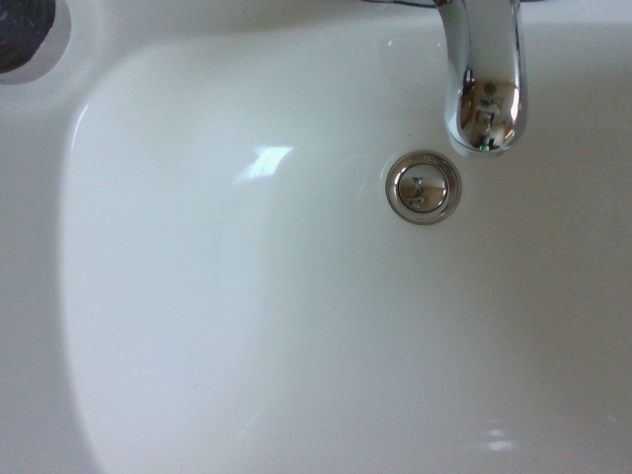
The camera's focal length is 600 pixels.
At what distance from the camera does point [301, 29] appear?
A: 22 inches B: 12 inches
B: 12 inches
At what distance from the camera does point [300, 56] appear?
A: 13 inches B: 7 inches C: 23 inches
A: 13 inches
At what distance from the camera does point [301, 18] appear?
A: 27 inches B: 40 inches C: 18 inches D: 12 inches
D: 12 inches
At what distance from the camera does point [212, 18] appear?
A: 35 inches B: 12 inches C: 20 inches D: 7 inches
B: 12 inches
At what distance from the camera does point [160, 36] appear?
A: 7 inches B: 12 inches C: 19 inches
B: 12 inches
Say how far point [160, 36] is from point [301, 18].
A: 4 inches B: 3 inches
B: 3 inches
